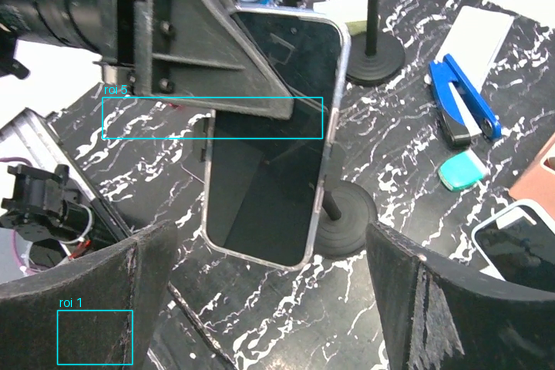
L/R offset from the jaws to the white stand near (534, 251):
25.1 cm to the right
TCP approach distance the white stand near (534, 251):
7.5 cm
